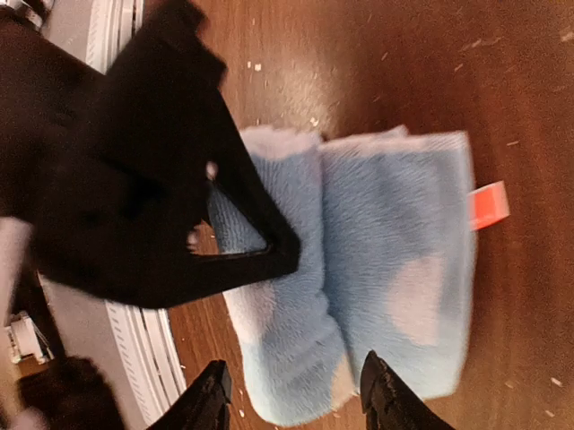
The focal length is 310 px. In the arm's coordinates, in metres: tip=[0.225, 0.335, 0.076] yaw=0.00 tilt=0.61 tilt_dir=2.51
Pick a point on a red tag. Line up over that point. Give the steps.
Red tag: pixel (491, 202)
Spot straight below the gripper: (341, 329)
Error right in the image ≈ 0.062 m
Error up in the image ≈ 0.056 m
Image right, in the arm's axes = (cos(yaw), sin(yaw)) = (cos(0.00), sin(0.00)) = (1.000, 0.000)
Image up, in the arm's axes = (-sin(yaw), cos(yaw)) = (0.000, 1.000)
Move = error right × image right + error up × image up = 0.062 × (1.000, 0.000) + 0.056 × (0.000, 1.000) = (0.062, 0.056) m
New position = tip + move = (0.225, 0.335) + (0.062, 0.056) = (0.287, 0.391) m
Length of the move = √(0.062² + 0.056²) = 0.084 m
Lined up already (within 0.02 m)? 0.084 ≥ 0.02, so no
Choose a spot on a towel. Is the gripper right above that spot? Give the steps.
Towel: pixel (375, 203)
Spot straight below the gripper: (341, 329)
Error right in the image ≈ 0.015 m
Error up in the image ≈ 0.056 m
Image right, in the arm's axes = (cos(yaw), sin(yaw)) = (cos(0.00), sin(0.00)) = (1.000, 0.000)
Image up, in the arm's axes = (-sin(yaw), cos(yaw)) = (0.000, 1.000)
Move = error right × image right + error up × image up = 0.015 × (1.000, 0.000) + 0.056 × (0.000, 1.000) = (0.015, 0.056) m
New position = tip + move = (0.225, 0.335) + (0.015, 0.056) = (0.240, 0.391) m
Length of the move = √(0.015² + 0.056²) = 0.058 m
Lined up (within 0.02 m)? 0.058 ≥ 0.02, so no
